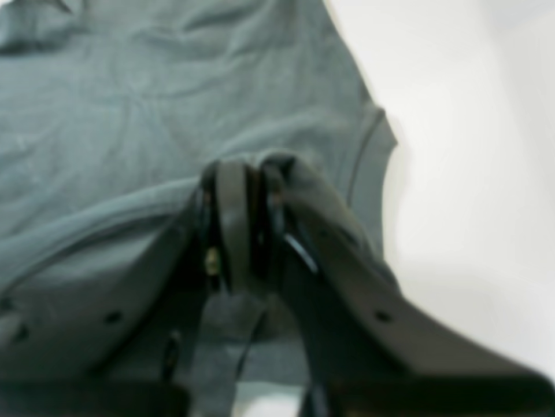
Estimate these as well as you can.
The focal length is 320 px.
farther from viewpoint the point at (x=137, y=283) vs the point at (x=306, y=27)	the point at (x=306, y=27)
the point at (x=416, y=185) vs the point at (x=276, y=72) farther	the point at (x=276, y=72)
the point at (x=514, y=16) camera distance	206 millimeters
